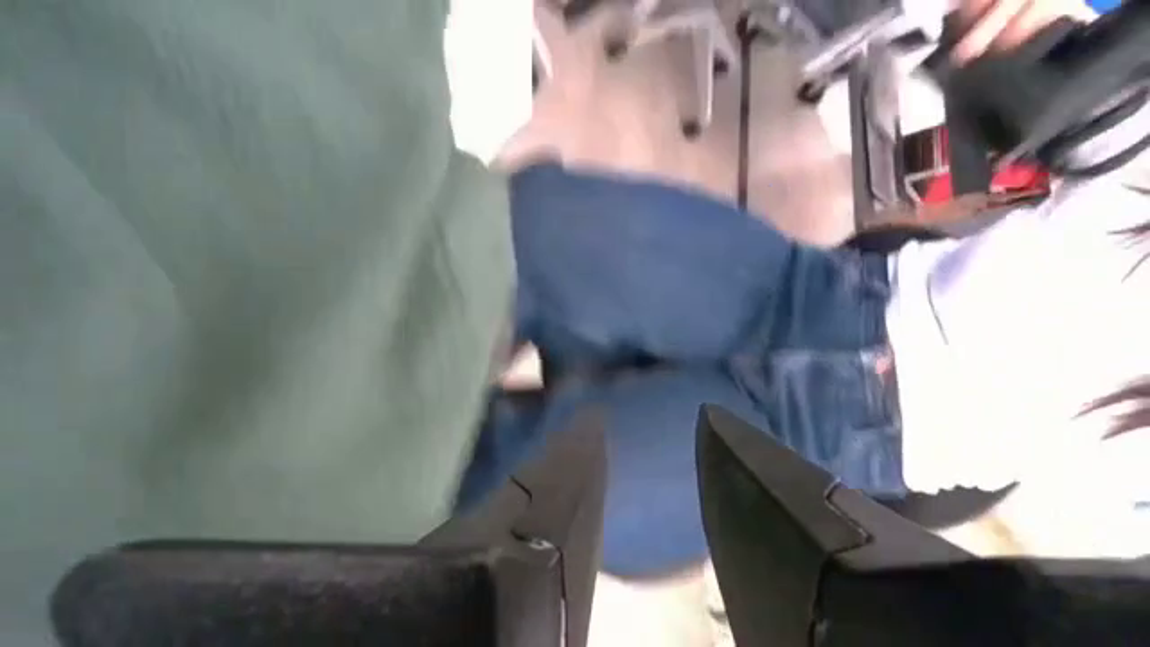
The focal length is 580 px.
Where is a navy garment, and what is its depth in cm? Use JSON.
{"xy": [665, 279], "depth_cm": 58.2}
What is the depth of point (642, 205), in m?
0.574
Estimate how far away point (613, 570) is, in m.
0.531
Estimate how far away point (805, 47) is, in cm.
171.8
